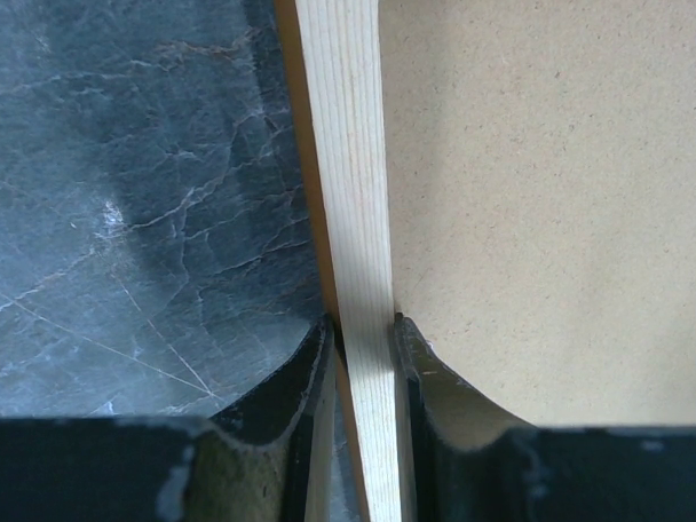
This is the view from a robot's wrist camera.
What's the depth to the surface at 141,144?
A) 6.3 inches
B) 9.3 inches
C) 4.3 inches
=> C)
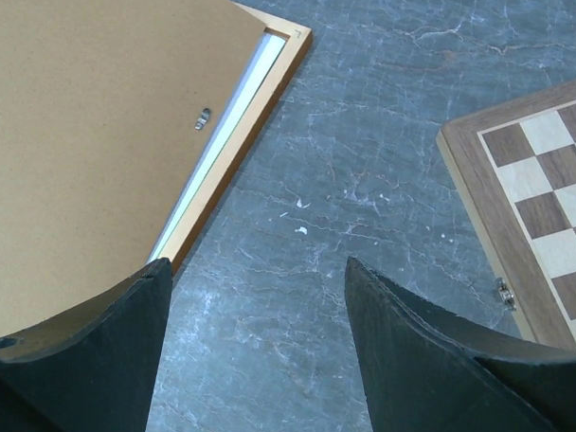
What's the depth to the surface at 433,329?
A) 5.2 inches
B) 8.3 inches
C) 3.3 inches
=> C)
